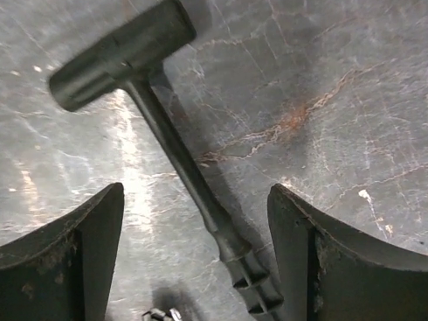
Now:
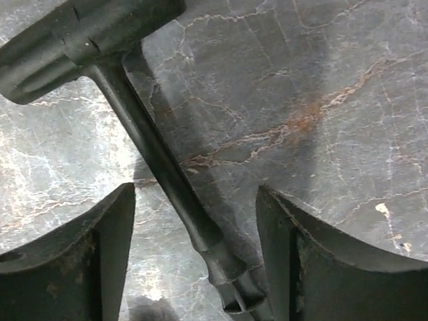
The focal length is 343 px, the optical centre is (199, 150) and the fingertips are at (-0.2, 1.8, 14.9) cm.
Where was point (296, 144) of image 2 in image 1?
[288, 141]
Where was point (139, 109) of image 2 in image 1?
[161, 115]
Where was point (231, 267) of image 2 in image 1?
[237, 246]
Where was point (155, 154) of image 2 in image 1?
[175, 152]
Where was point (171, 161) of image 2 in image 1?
[187, 157]
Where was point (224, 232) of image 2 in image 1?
[232, 218]
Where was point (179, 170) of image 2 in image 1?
[194, 164]
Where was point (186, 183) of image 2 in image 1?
[200, 175]
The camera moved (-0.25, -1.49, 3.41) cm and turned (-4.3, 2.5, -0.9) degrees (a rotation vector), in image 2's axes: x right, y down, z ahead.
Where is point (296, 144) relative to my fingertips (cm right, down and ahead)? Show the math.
Match in image 1: (288, 141)
Lens distortion: small
Corrected for the turn = (288, 141) rotated by (4.3, -2.5, 0.9) degrees = (273, 117)
Parallax in y = 117 - 144 = -27 px
Pixels from centre = 117 - 150 = -33 px
Depth = (focal length * move down - pixels from centre * move ahead) / parallax = (343 * (-1.49) - (-33) * 3.41) / (-27) = (-511.07 - (-112.53)) / (-27) = -398.54 / (-27) = 14.8 cm
Right of the camera = (x - centre x) * depth / focal length = (296 - 199) * 14.8 / 343 = 4.2 cm
Down from the camera = (y - centre y) * depth / focal length = (144 - 150) * 14.8 / 343 = -0.3 cm
From the fingertips = (right, down, depth) - fingertips = (4.2, -0.3, 14.8) - (-0.2, 1.8, 14.9) = (4.4, -2.1, -0.1) cm
Between the fingers? maybe
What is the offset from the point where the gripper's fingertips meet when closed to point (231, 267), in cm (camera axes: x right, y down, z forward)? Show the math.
Match in image 1: (237, 246)
Lens distortion: small
Corrected for the turn = (237, 246) rotated by (4.3, -2.5, 0.9) degrees = (220, 219)
Parallax in y = 219 - 267 = -48 px
Pixels from centre = 219 - 150 = 69 px
Depth = (focal length * move down - pixels from centre * move ahead) / parallax = (343 * (-1.49) - 69 * 3.41) / (-48) = (-511.07 - 235.29) / (-48) = -746.36 / (-48) = 15.5 cm
Right of the camera = (x - centre x) * depth / focal length = (231 - 199) * 15.5 / 343 = 1.4 cm
Down from the camera = (y - centre y) * depth / focal length = (267 - 150) * 15.5 / 343 = 5.3 cm
From the fingertips = (right, down, depth) - fingertips = (1.4, 5.3, 15.5) - (-0.2, 1.8, 14.9) = (1.6, 3.5, 0.6) cm
Between the fingers? no
